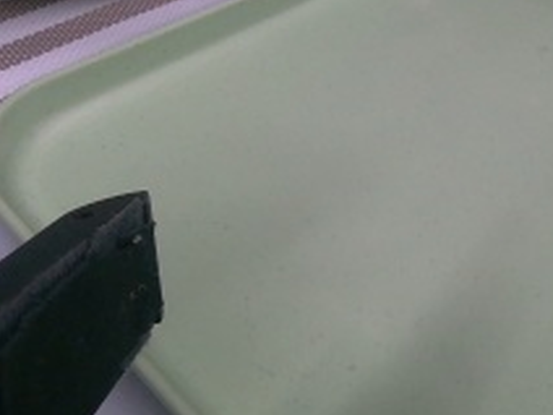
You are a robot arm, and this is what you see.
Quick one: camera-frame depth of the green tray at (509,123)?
Its depth is about 20.9 cm.
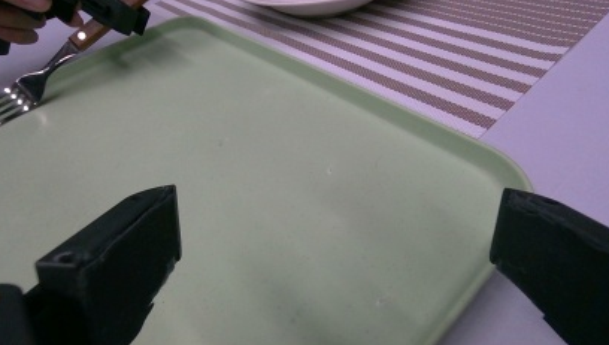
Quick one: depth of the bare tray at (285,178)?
Its depth is about 19.0 cm.
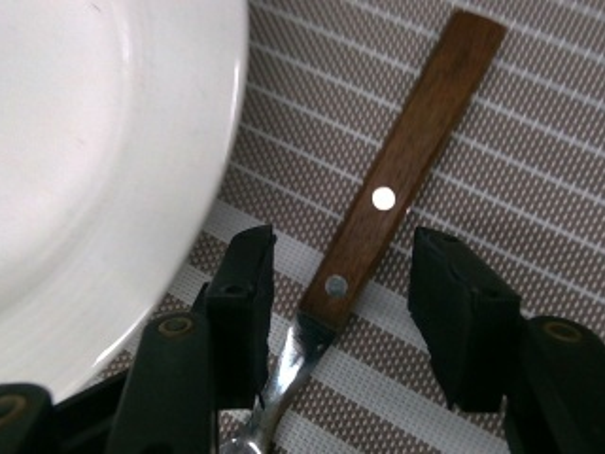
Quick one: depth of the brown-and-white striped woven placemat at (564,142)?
Its depth is about 12.5 cm.
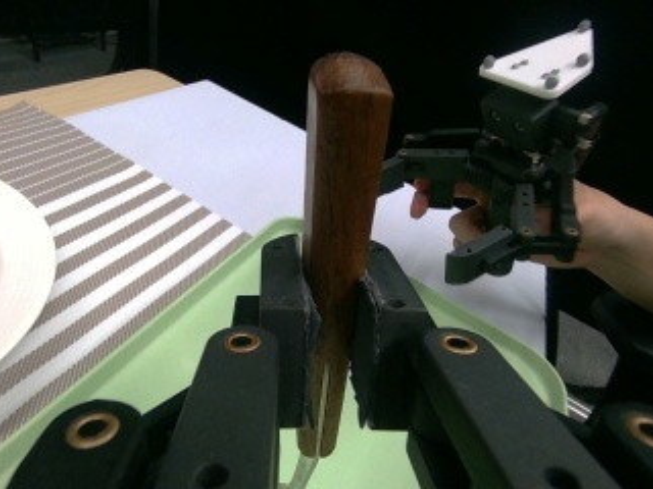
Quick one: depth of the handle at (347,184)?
Its depth is about 7.7 cm.
